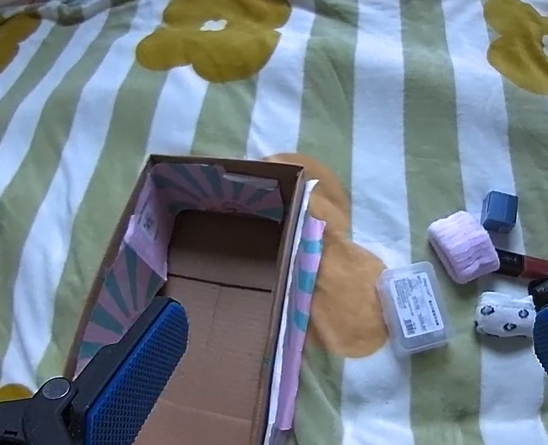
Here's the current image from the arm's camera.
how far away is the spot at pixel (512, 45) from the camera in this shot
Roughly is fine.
55cm, roughly.
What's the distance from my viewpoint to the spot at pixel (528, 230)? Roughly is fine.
Its depth is about 45cm.
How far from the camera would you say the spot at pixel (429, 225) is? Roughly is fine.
The depth is 47cm.
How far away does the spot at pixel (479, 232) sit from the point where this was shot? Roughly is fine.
About 42cm from the camera.
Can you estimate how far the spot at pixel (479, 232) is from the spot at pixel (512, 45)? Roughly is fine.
My estimate is 37cm.
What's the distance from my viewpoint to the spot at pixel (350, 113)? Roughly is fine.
Depth: 55cm.
